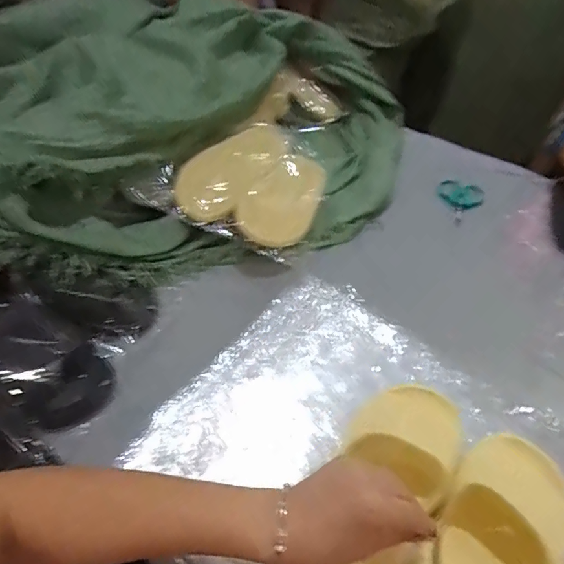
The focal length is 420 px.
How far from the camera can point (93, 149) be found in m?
0.598

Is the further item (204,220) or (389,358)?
(204,220)

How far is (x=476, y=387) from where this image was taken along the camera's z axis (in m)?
0.495

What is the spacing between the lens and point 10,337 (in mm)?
455

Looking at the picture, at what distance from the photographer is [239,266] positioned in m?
0.644

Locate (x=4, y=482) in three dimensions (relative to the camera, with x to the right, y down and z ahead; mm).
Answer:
(-189, 136, 289)

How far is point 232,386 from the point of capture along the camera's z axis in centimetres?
47.6

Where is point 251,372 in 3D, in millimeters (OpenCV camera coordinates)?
(-35, 104, 491)

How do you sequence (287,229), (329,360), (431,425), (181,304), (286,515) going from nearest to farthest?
(286,515)
(431,425)
(329,360)
(181,304)
(287,229)

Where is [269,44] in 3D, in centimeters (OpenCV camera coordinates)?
(-2.6, -49.8, 88.9)

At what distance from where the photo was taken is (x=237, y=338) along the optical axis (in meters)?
0.531

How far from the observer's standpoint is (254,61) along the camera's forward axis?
864 mm

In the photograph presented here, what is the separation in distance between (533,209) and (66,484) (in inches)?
34.44

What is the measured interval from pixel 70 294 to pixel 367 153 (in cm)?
64.9

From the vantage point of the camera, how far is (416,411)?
45.9 cm

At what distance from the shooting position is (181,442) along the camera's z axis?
0.421m

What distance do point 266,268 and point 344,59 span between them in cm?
64.2

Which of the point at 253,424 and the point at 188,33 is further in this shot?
the point at 188,33

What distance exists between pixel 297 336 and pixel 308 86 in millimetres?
748

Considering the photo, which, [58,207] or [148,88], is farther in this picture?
[148,88]

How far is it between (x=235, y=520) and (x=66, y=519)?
11.0 cm

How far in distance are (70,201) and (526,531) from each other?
2.015 feet

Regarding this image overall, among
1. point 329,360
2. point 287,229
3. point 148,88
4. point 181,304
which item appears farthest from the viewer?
point 148,88
